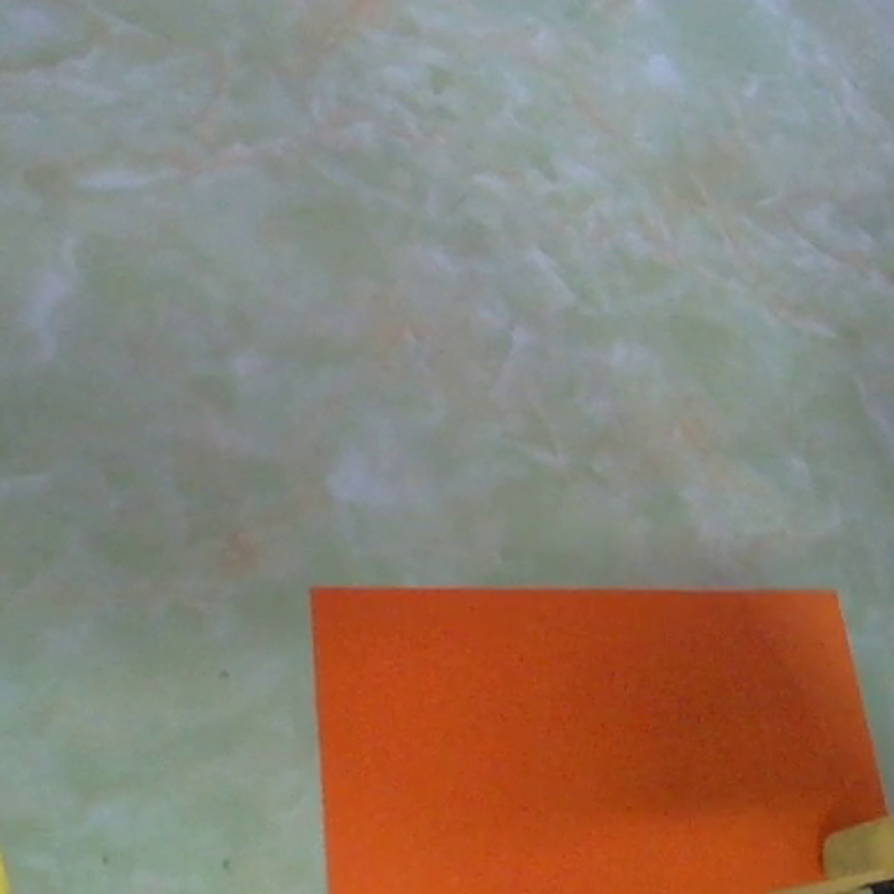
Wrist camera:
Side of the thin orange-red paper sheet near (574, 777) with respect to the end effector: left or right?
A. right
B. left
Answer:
A.
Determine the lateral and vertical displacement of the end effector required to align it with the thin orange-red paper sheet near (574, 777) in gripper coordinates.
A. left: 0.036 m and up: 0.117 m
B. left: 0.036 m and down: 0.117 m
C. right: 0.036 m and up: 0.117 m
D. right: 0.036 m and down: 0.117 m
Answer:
D.
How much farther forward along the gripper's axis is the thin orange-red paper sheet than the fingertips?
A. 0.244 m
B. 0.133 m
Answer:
B.
